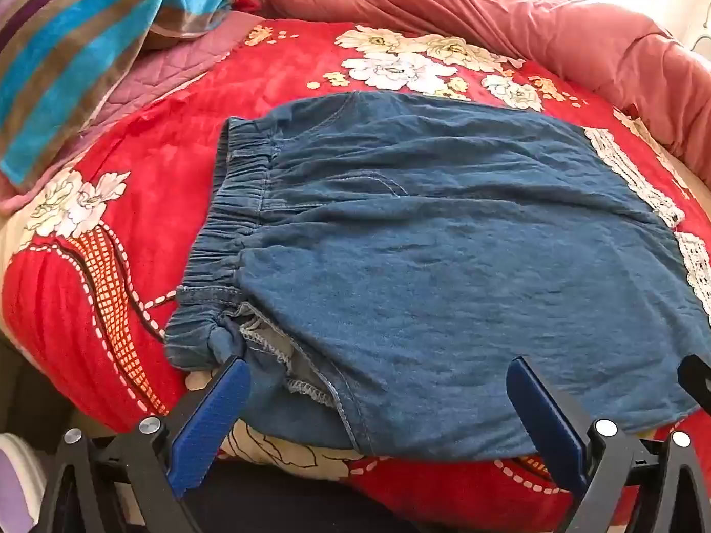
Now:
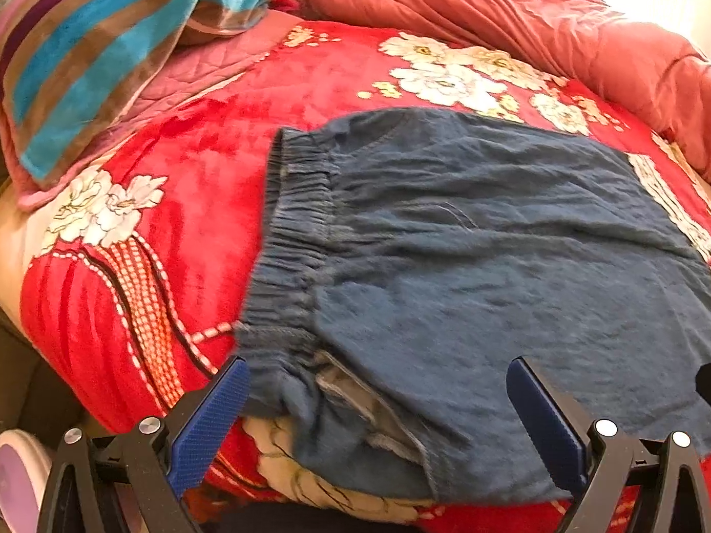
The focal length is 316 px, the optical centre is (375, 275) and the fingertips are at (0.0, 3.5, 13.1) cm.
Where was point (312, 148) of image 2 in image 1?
[256, 135]
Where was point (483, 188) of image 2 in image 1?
[417, 159]
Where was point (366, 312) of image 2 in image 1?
[289, 269]
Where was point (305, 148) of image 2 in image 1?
[249, 135]
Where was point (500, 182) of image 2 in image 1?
[434, 152]
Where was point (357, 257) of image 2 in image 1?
[286, 224]
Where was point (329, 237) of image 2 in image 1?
[263, 208]
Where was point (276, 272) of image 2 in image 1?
[213, 241]
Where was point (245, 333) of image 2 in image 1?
[184, 294]
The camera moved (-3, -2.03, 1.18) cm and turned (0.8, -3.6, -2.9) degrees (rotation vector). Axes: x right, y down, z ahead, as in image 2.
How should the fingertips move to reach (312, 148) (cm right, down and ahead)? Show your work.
Same point in image 1: (256, 135)
Lens distortion: too large to triangulate
Depth: about 22.3 cm
Right of the camera: about -4.8 cm
Down from the camera: about -9.6 cm
Offset = (right, down, depth) - fingertips = (-4.8, -9.6, 22.3) - (0.0, 3.5, 13.1) = (-4.8, -13.1, 9.2) cm
If I closed now, would that point be between the fingertips? no
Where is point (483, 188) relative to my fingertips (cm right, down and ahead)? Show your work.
Same point in image 1: (417, 159)
Lens distortion: too large to triangulate
Depth: about 22.2 cm
Right of the camera: about 8.1 cm
Down from the camera: about -6.6 cm
Offset = (right, down, depth) - fingertips = (8.1, -6.6, 22.2) - (0.0, 3.5, 13.1) = (8.1, -10.1, 9.1) cm
If I closed now, would that point be between the fingertips? no
